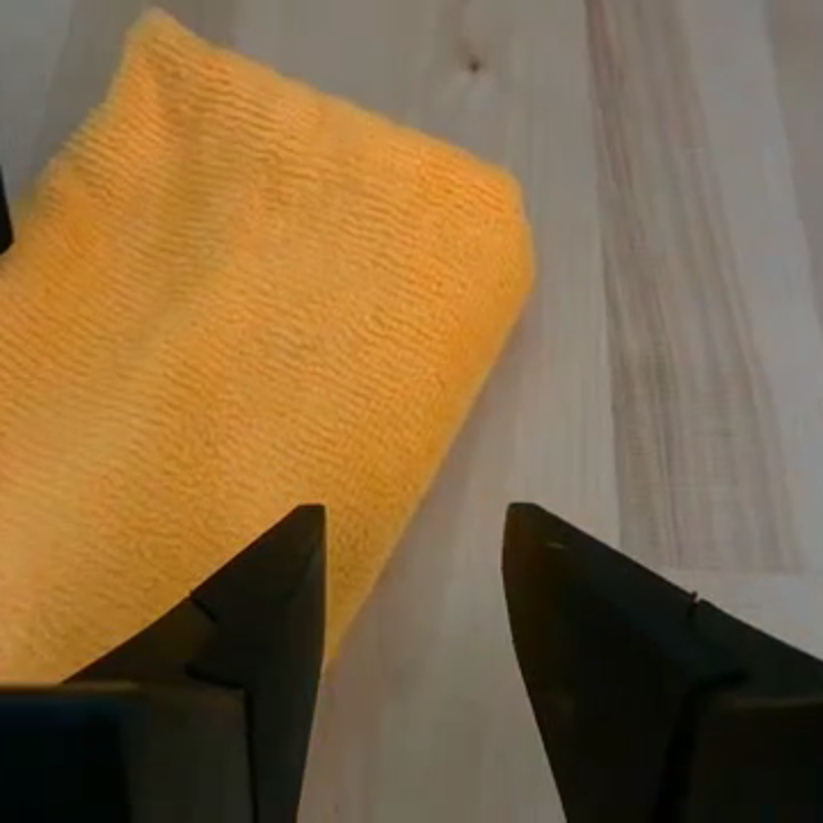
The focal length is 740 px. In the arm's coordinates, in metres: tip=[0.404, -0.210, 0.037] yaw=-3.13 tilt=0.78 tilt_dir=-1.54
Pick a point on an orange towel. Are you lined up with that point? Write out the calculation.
Orange towel: at (213, 355)
Going straight down, the gripper lands at: (399, 598)
Gap right in the picture ≈ -0.036 m
Gap up in the picture ≈ 0.041 m
Picture right, in the arm's axes = (cos(yaw), sin(yaw)) = (cos(-3.13), sin(-3.13)) = (-1.000, -0.012)
Picture up, in the arm's axes = (-sin(yaw), cos(yaw)) = (0.012, -1.000)
Move = gap right × picture right + gap up × picture up = -0.036 × (-1.000, -0.012) + 0.041 × (0.012, -1.000) = (0.036, -0.041) m
Target = tip + move = (0.404, -0.210) + (0.036, -0.041) = (0.440, -0.251) m
Distance to move = √(0.036² + (-0.041)²) = 0.055 m
Lined up (within 0.02 m)? 0.055 ≥ 0.02, so no
